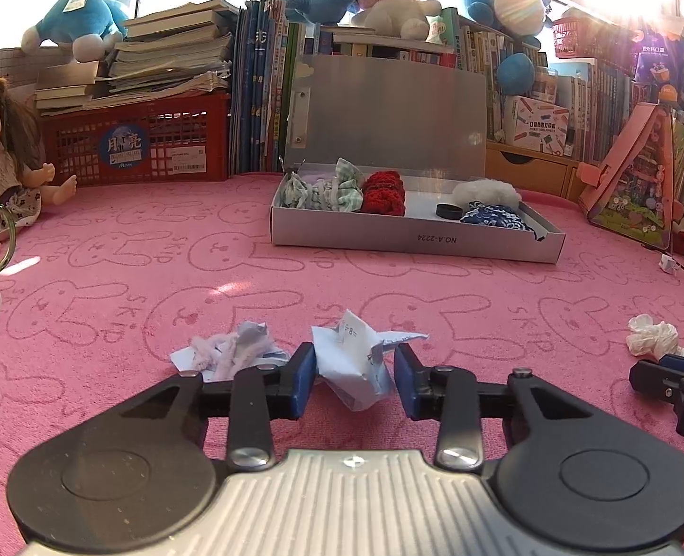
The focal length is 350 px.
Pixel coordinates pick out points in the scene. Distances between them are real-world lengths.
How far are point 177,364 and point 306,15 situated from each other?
1.901 feet

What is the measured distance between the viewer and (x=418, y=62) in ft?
1.601

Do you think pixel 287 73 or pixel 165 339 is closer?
pixel 165 339

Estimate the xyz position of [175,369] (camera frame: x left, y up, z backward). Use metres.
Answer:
(0.091, -0.050, -0.174)

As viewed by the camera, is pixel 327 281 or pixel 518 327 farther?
pixel 327 281

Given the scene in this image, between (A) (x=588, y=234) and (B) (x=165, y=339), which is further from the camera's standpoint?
(A) (x=588, y=234)

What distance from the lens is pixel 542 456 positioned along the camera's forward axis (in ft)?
0.178

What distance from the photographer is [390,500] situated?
50 mm

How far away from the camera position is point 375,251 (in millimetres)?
319

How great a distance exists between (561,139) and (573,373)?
0.546 metres

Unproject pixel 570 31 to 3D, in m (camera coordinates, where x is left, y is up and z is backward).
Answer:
(-0.479, 0.521, -0.493)

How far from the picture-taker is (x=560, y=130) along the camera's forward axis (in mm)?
531

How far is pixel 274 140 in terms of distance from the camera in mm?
526

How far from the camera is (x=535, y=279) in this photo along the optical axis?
298 mm

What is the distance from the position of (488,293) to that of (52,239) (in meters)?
0.453

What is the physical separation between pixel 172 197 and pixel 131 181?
0.152m

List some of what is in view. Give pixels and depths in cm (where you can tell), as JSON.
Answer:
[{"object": "red basket", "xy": [138, 139], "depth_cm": 48.3}, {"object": "crumpled white paper", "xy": [356, 366], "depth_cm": 13.5}, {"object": "doll", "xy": [5, 170]}, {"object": "black lid", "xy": [449, 211], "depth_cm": 41.5}]

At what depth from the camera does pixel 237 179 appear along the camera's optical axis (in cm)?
53.0
